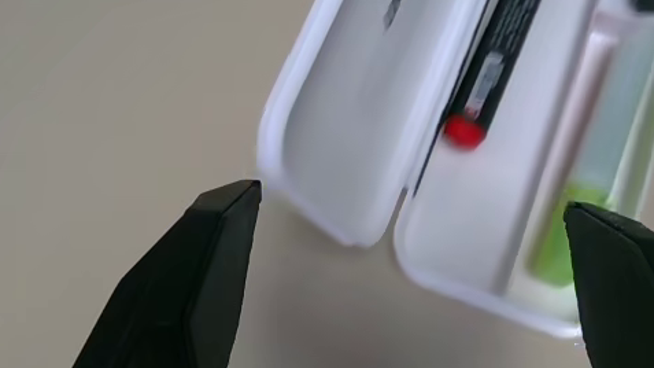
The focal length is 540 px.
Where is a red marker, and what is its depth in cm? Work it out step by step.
Pixel: (481, 87)
Edges: (490, 23), (524, 38)
Size in the image = sqrt((524 - 490)^2 + (38 - 23)^2) = 37 px
True size: about 1.6 cm
Depth = focal length * true size / size in the image = 540 * 1.6 / 37 = 23.4 cm
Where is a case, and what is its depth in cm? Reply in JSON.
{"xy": [351, 121], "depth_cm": 17.8}
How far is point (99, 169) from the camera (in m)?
0.253
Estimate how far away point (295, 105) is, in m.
0.143
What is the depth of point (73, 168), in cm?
25.6
